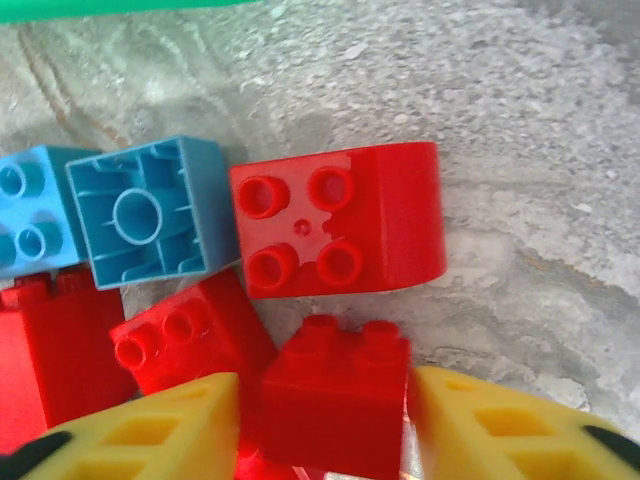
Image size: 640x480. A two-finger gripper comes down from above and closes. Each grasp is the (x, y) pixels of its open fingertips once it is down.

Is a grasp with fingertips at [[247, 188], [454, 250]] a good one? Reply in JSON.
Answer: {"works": false, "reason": "blocked"}

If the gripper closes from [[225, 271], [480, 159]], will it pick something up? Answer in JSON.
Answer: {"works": false, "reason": "slips"}

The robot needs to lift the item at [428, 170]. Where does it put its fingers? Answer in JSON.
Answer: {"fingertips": [[336, 106], [356, 322]]}

